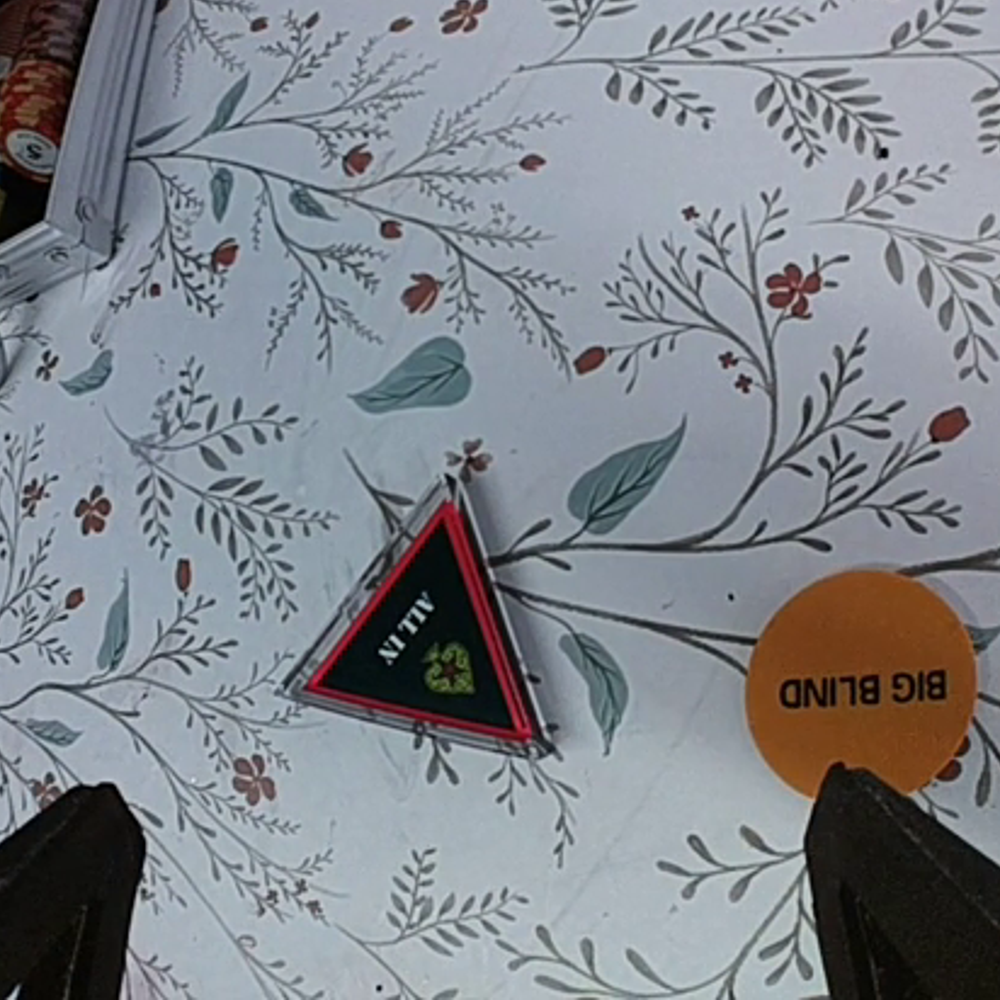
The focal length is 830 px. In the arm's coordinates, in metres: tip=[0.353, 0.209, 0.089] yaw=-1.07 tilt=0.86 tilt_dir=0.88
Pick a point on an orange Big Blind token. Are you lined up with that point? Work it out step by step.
Orange Big Blind token: pixel (860, 683)
Spot straight below the gripper: (622, 772)
Offset right in the image ≈ 0.051 m
Offset up in the image ≈ 0.014 m
Image right, in the arm's axes = (cos(yaw), sin(yaw)) = (cos(-1.07), sin(-1.07)) = (0.480, -0.877)
Image up, in the arm's axes = (-sin(yaw), cos(yaw)) = (0.877, 0.480)
Move = offset right × image right + offset up × image up = 0.051 × (0.480, -0.877) + 0.014 × (0.877, 0.480) = (0.037, -0.038) m
Goal = tip + move = (0.353, 0.209) + (0.037, -0.038) = (0.390, 0.171) m
Length of the move = √(0.037² + (-0.038)²) = 0.053 m
Lined up (within 0.02 m)? 0.053 ≥ 0.02, so no
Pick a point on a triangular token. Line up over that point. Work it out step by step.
Triangular token: pixel (418, 654)
Spot straight below the gripper: (622, 772)
Offset right in the image ≈ -0.046 m
Offset up in the image ≈ 0.028 m
Image right, in the arm's axes = (cos(yaw), sin(yaw)) = (cos(-1.07), sin(-1.07)) = (0.480, -0.877)
Image up, in the arm's axes = (-sin(yaw), cos(yaw)) = (0.877, 0.480)
Move = offset right × image right + offset up × image up = -0.046 × (0.480, -0.877) + 0.028 × (0.877, 0.480) = (0.002, 0.054) m
Goal = tip + move = (0.353, 0.209) + (0.002, 0.054) = (0.355, 0.263) m
Length of the move = √(0.002² + 0.054²) = 0.054 m
Lined up to begin with (within 0.02 m)? 0.054 ≥ 0.02, so no
